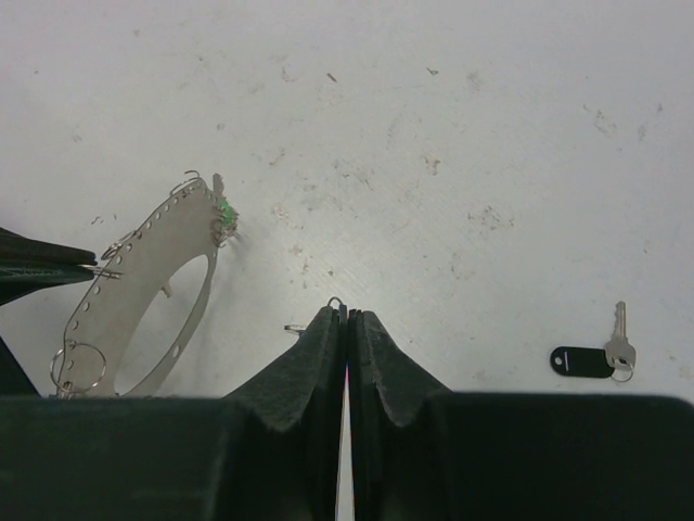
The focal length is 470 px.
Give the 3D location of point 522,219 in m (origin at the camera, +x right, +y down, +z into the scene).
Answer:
(0.144, -0.034, 0.384)

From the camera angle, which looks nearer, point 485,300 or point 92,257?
point 92,257

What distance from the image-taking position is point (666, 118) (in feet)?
1.35

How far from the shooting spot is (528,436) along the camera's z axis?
0.03 m

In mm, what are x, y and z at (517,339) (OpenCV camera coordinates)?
(130, 60, 355)

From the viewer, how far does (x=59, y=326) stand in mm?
365

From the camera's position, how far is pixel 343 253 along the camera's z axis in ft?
1.24

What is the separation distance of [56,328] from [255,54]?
0.29 m

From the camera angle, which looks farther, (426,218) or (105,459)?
(426,218)

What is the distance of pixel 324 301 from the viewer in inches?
14.44

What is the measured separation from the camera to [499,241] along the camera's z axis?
379 mm

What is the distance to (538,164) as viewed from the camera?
0.40 m

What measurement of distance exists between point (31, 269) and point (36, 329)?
200 millimetres

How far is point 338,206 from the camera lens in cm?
39.0

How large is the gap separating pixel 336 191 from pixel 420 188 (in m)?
0.07

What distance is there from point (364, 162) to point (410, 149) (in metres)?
0.04

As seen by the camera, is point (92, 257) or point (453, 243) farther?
point (453, 243)

